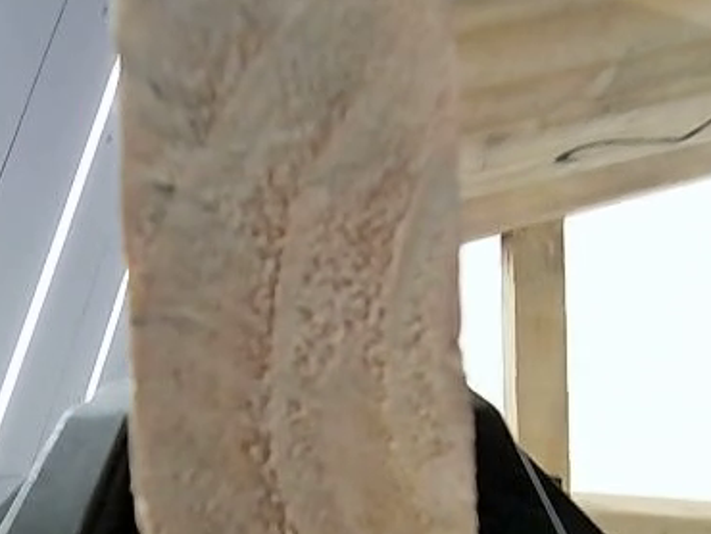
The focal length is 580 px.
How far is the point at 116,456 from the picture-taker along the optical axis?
0.203 feet

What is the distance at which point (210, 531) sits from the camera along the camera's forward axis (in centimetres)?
5.2

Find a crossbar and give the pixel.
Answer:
(658, 525)

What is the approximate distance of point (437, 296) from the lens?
0.200ft

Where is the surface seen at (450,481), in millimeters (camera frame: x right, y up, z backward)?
(9, -21, -58)

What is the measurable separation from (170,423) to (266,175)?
0.027 meters

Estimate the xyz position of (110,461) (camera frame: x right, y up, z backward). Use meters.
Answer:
(-0.028, -0.022, -0.061)

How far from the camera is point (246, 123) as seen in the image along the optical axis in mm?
60

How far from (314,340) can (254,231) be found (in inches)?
0.49

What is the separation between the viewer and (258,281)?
0.058m

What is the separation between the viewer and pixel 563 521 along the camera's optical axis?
2.47 inches

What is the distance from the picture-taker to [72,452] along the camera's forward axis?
0.062 metres

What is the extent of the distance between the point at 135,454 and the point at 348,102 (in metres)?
0.041

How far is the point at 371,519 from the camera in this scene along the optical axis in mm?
55

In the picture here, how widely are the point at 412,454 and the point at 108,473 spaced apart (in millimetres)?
33
